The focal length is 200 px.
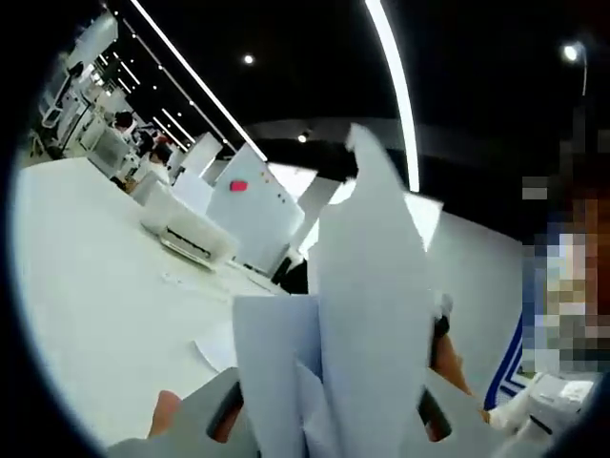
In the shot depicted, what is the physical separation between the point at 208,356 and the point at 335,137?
10.293 ft

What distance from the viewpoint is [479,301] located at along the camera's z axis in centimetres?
178.7

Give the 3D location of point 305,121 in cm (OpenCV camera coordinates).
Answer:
(-26.1, -172.7, 286.8)

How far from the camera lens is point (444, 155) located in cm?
208.2

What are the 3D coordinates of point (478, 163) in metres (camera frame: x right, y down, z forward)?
(1.924, -0.814, 1.803)

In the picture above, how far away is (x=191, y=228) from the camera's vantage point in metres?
0.622

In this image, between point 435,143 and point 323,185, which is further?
point 323,185

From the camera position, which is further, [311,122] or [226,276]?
[311,122]

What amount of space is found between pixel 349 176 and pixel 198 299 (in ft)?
11.560

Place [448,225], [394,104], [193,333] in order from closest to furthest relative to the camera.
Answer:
[193,333] → [394,104] → [448,225]

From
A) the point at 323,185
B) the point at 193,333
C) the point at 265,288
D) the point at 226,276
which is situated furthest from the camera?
the point at 323,185

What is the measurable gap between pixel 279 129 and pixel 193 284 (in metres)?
3.620

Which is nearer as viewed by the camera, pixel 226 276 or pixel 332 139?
pixel 226 276

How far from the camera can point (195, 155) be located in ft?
15.137

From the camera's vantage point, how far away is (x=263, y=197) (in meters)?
1.296

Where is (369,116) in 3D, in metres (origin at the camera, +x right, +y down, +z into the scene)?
(0.604, -1.440, 2.220)

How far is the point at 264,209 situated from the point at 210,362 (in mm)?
1199

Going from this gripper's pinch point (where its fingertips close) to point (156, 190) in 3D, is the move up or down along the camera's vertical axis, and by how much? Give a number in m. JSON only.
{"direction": "up", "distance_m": 0.175}

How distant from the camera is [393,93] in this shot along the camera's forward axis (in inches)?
68.35

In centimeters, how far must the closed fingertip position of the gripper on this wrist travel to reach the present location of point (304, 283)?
140.0

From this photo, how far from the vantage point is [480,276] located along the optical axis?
1.927 meters

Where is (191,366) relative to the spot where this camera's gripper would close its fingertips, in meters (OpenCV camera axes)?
(-0.170, 0.129, 0.051)

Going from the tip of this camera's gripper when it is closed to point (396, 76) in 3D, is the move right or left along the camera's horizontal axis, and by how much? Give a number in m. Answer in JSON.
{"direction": "right", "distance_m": 0.636}

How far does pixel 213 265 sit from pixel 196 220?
18.6 cm

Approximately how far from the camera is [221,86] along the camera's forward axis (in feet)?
9.383

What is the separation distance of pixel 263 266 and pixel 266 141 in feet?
12.158

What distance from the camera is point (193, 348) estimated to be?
0.217m
